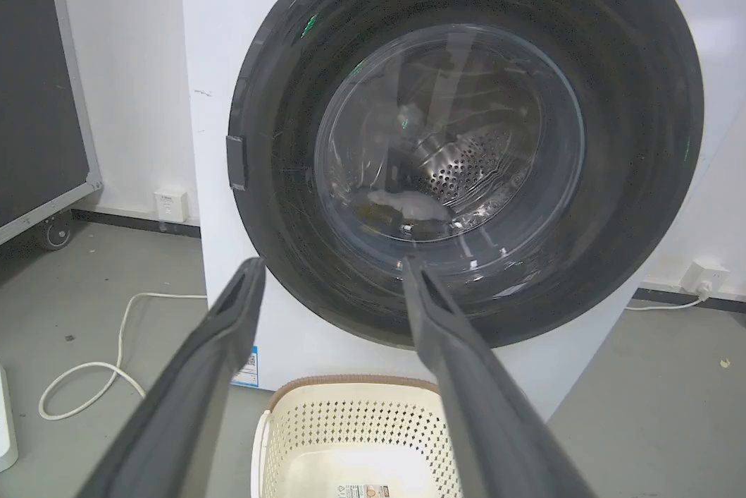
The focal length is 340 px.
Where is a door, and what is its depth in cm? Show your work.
Position in the image: (628, 175)
Edge pixels: (229, 173), (692, 173)
Size in the image = 692 - 229 = 463 px
True size ≈ 48.1 cm
Depth = focal length × true size / size in the image = 340 × 48.1 / 463 = 35.3 cm
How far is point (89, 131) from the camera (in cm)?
100.0
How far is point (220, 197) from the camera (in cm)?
45.1
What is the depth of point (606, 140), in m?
0.340
